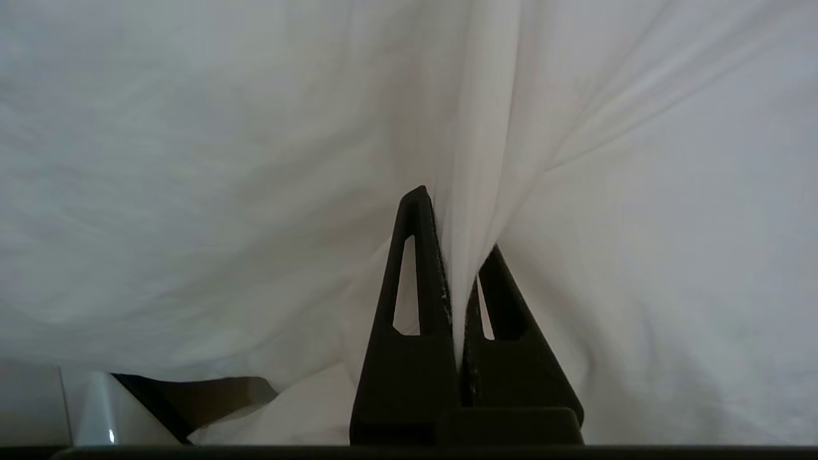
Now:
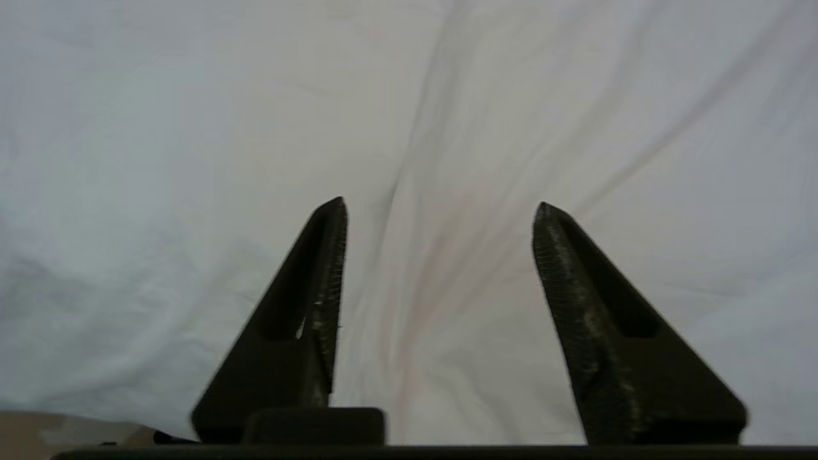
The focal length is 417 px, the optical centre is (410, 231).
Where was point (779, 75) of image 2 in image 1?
out of view
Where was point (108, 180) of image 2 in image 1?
out of view
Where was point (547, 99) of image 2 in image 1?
out of view
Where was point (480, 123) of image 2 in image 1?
out of view
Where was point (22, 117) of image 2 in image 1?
out of view
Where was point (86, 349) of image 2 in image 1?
out of view
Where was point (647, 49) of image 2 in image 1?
out of view
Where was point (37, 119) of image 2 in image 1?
out of view
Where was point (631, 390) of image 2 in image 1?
on the gripper
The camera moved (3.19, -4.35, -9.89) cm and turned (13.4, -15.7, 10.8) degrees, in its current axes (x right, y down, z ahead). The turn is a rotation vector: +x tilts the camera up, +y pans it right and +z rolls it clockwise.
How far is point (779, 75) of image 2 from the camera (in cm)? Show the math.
Same point in image 1: out of view, so can't triangulate
Depth ≈ 27.6 cm
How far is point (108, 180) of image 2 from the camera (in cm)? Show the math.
Same point in image 1: out of view, so can't triangulate
Depth ≈ 27.7 cm
